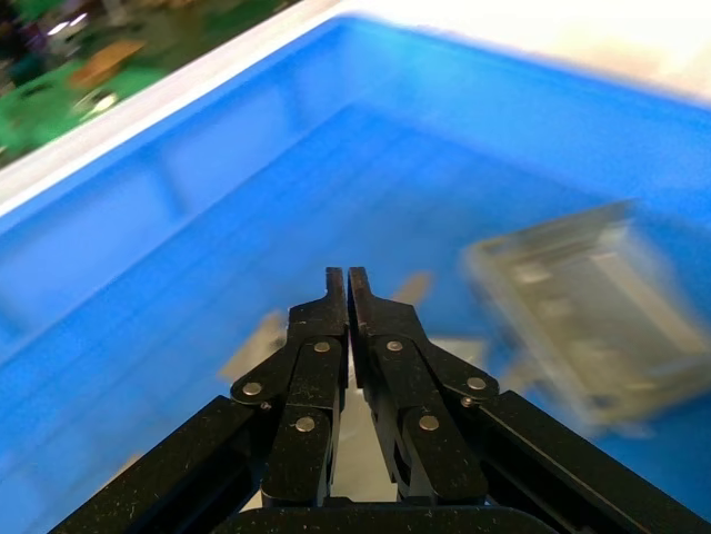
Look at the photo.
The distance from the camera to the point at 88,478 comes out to 21.9 cm.
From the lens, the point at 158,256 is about 31.3 cm away.
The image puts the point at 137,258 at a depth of 31.0 cm.
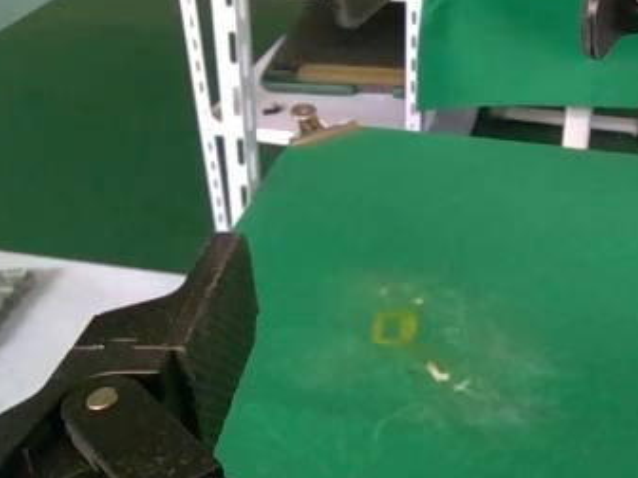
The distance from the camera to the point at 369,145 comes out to 82.1 cm.
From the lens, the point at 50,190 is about 243.5 cm away.
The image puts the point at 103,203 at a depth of 238.0 cm.
